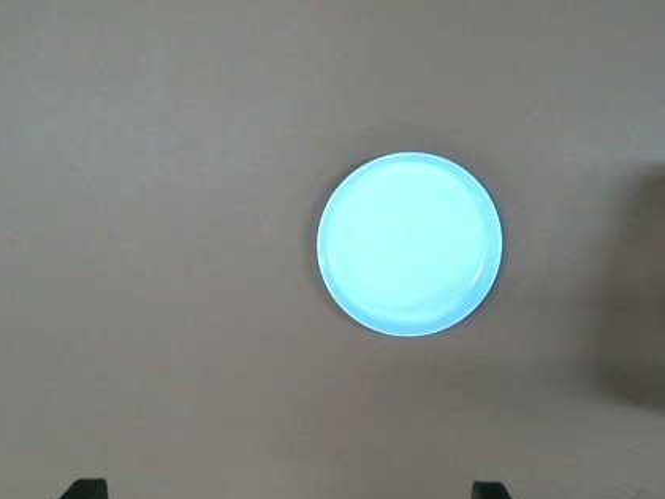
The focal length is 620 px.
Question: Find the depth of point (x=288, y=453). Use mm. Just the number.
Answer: 656

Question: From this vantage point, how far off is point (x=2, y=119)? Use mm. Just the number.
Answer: 637

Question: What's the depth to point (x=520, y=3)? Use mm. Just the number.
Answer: 619

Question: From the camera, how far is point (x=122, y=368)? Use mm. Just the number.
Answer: 653

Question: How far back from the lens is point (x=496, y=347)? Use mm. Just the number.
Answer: 644

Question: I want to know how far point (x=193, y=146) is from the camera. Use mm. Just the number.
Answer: 635

